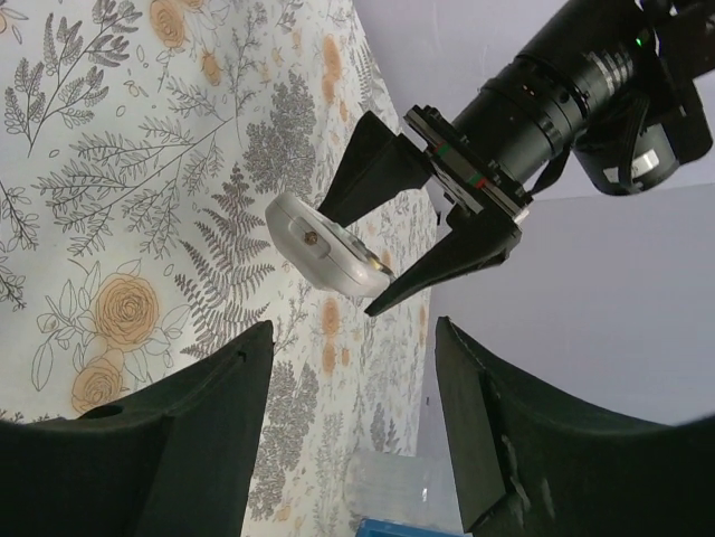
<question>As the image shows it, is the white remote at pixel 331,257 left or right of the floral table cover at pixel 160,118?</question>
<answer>right</answer>
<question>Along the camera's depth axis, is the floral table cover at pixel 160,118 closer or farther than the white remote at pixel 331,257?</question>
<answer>farther</answer>
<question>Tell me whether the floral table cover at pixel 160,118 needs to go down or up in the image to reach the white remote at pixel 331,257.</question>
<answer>down</answer>
